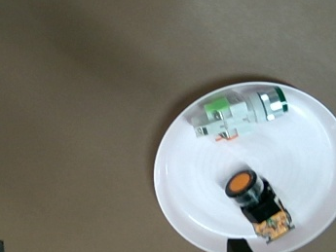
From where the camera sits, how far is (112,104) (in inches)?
14.11

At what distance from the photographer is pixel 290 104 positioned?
350 mm

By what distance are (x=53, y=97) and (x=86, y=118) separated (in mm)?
37

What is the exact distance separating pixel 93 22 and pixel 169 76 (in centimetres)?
8.5

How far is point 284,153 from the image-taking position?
0.373 metres

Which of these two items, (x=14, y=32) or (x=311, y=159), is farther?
(x=311, y=159)

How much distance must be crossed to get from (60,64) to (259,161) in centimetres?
21.3

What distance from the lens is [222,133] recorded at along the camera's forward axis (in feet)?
1.090

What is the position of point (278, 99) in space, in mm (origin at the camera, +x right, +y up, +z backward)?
(93, 23, -327)

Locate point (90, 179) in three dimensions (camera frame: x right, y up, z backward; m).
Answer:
(-0.080, -0.055, -0.384)

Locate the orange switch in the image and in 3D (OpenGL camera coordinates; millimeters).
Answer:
[252,196], at (76, -63, -352)

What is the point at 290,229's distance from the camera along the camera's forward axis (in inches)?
14.68

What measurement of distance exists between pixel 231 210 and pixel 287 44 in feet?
0.568

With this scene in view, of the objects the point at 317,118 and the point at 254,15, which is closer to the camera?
the point at 254,15

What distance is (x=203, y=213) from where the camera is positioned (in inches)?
15.54

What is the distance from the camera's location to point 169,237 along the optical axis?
40.6 cm

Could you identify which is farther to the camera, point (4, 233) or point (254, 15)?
point (4, 233)

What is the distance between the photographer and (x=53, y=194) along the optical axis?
0.389 metres

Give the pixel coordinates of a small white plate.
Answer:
(319, 156)
